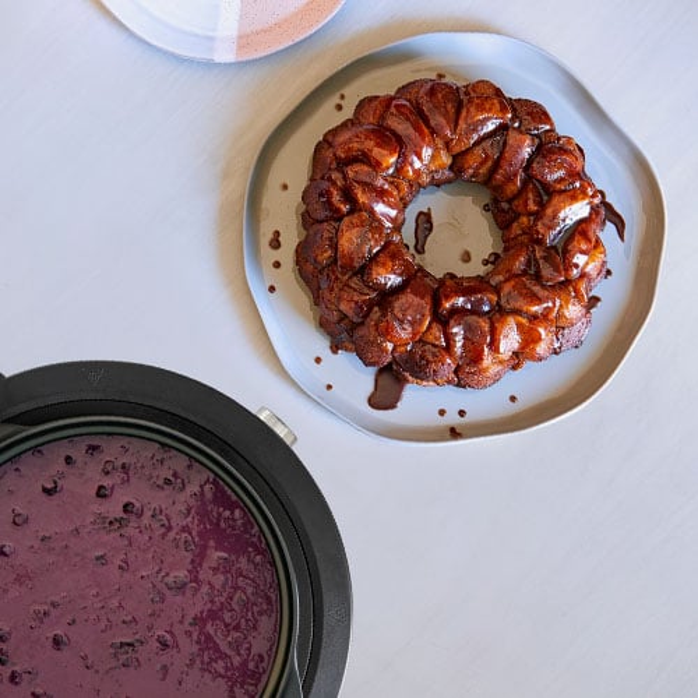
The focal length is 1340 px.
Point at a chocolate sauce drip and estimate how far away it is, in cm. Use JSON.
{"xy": [423, 229], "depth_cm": 97.9}
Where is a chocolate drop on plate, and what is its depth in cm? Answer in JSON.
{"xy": [385, 388], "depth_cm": 98.0}
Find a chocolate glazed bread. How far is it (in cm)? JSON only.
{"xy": [453, 305], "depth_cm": 92.1}
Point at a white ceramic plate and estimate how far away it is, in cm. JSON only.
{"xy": [454, 239], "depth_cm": 98.0}
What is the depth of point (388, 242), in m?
0.928
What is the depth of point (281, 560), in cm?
73.7
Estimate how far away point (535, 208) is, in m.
0.934
